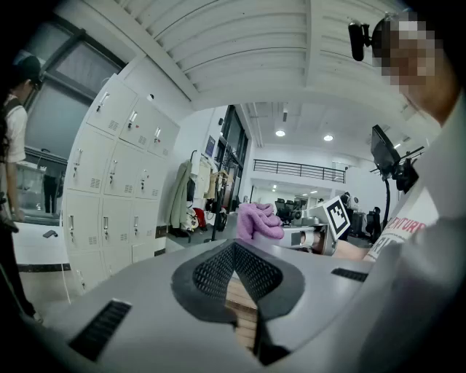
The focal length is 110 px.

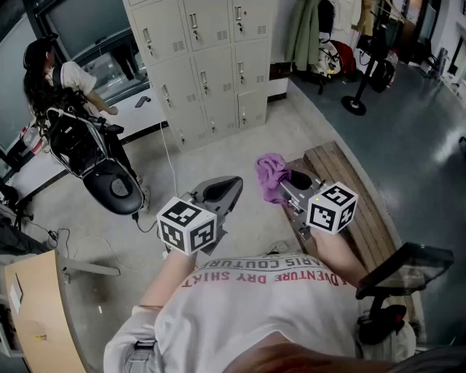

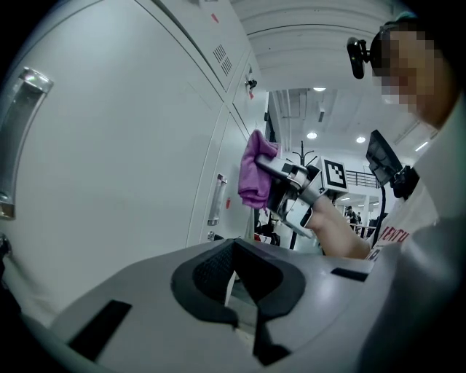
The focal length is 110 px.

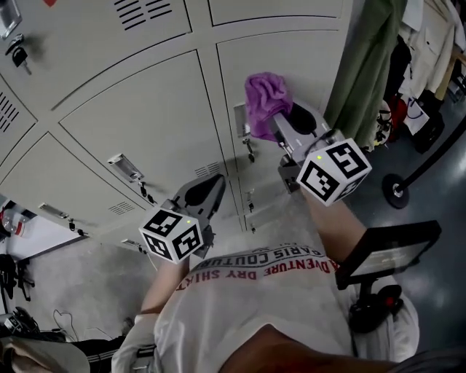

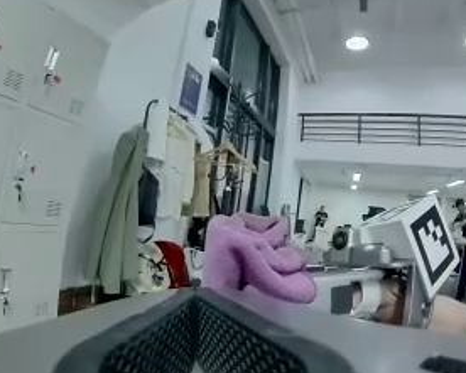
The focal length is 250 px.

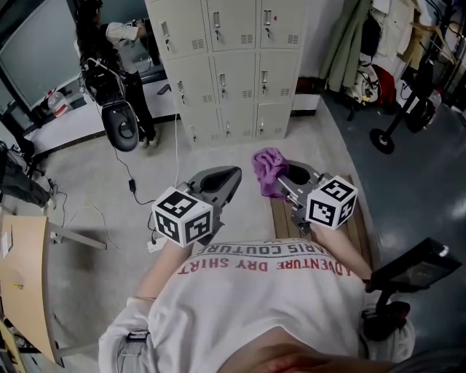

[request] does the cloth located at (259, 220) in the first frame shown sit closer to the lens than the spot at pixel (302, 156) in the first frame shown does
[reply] Yes.
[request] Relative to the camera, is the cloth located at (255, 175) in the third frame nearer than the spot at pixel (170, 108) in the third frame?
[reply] No.
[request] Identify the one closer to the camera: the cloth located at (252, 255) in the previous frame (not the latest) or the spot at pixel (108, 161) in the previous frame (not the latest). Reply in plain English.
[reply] That's the cloth located at (252, 255) in the previous frame (not the latest).
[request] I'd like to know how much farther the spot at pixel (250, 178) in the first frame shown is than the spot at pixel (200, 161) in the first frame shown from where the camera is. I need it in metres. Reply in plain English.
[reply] Around 4.55 metres deeper.
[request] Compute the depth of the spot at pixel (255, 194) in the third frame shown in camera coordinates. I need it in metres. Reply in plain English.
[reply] It's 0.21 metres away.
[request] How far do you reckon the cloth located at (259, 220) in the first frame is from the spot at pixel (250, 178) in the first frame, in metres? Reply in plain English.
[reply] Around 6.45 metres, point to point.
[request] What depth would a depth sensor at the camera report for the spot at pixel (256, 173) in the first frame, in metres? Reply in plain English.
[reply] Roughly 6.77 metres from the viewpoint.
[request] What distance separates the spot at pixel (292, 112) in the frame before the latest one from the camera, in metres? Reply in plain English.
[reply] 6.24 metres.
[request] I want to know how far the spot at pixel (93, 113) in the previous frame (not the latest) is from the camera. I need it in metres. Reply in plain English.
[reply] Roughly 1.49 metres.
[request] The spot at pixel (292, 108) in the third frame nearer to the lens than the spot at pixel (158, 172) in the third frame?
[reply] No.
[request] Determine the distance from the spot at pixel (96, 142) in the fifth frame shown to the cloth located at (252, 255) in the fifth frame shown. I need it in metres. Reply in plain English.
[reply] Around 1.72 metres, point to point.
